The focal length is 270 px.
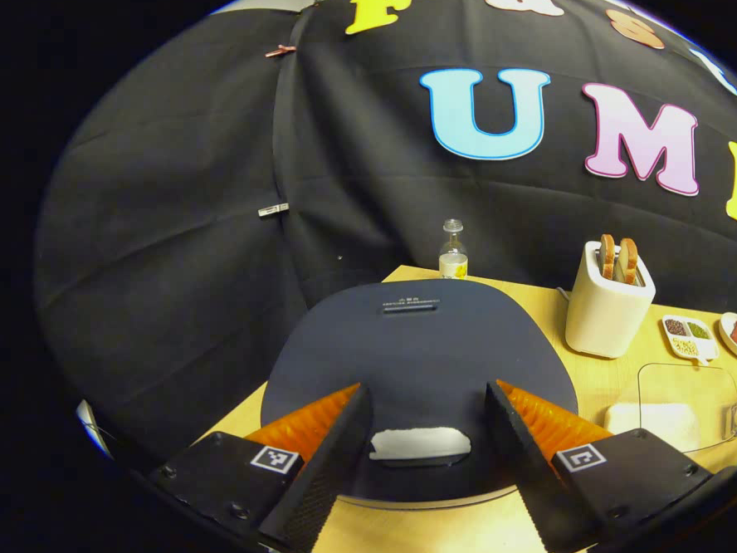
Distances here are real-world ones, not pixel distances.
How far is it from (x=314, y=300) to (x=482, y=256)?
618 millimetres

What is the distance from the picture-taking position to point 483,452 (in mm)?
109

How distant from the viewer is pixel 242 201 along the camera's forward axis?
28.89 inches

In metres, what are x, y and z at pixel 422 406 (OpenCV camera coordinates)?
(0.030, 0.092, 0.145)

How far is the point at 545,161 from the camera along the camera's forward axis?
46.0 cm

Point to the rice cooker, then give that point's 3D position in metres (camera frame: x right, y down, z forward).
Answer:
[422, 349], at (0.039, 0.062, 0.187)

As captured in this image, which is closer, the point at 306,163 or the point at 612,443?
the point at 612,443

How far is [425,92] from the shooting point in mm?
528

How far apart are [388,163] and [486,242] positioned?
1.195 ft

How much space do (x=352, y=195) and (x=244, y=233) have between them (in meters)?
0.364

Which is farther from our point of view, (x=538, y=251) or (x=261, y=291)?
(x=261, y=291)

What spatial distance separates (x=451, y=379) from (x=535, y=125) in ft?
2.084

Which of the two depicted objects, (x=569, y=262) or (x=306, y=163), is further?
(x=306, y=163)

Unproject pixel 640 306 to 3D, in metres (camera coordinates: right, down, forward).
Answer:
(0.398, 0.052, 0.235)

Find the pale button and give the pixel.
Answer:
(421, 442)

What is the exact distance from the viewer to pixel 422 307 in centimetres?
23.2

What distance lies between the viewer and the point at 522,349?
16.6 centimetres

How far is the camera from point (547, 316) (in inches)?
17.95

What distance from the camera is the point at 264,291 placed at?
85.6 centimetres
